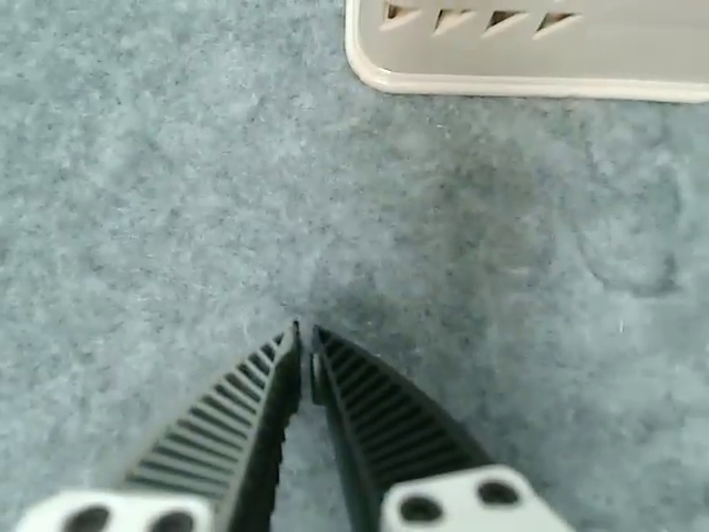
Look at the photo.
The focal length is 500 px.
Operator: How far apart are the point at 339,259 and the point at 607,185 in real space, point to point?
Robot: Around 85 mm.
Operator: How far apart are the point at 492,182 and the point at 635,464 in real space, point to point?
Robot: Around 90 mm.
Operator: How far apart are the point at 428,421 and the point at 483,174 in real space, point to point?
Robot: Around 88 mm.
